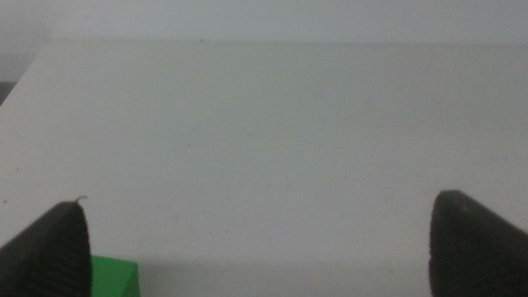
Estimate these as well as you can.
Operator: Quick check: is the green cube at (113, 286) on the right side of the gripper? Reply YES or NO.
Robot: NO
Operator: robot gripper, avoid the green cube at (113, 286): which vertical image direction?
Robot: up
